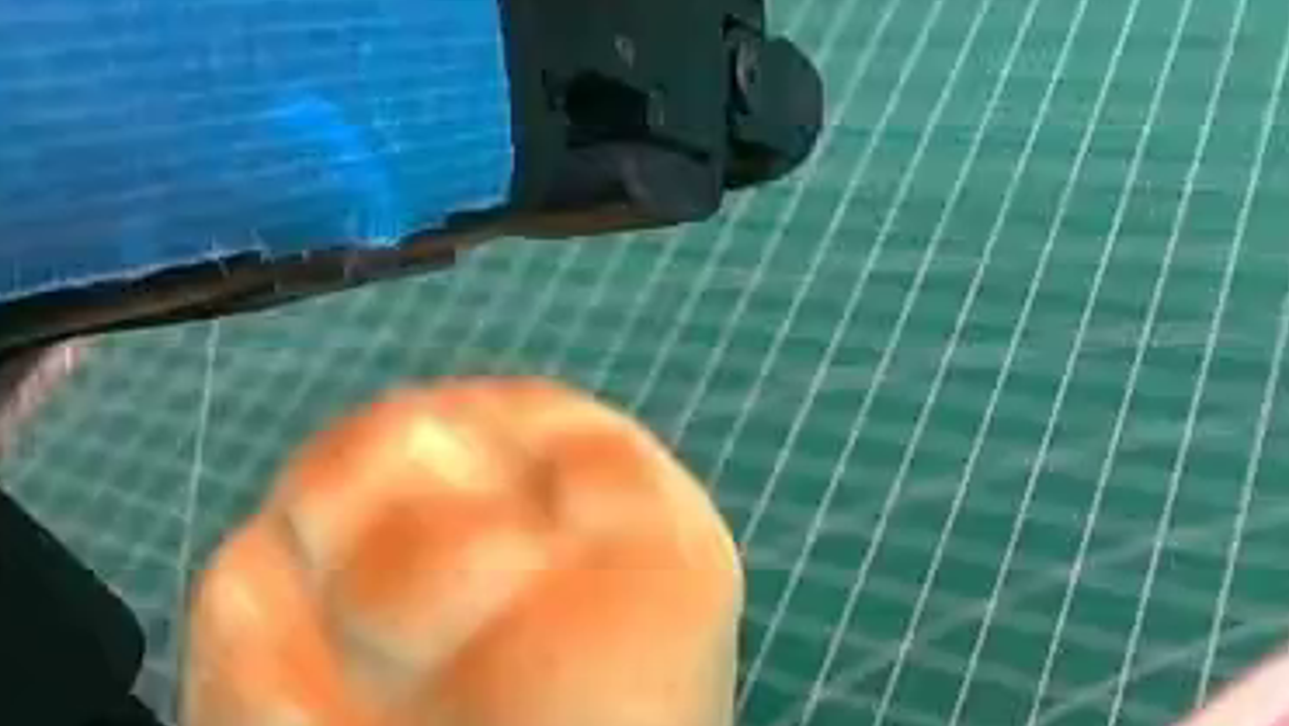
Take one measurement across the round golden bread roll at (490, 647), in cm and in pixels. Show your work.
True span ≈ 7.5 cm
Opposite edges: (182, 631), (737, 660)
Apparent span = √((737 − 182)² + (660 − 631)²) = 556 px
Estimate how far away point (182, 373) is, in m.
0.281
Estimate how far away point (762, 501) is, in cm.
22.1
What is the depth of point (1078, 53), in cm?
26.7
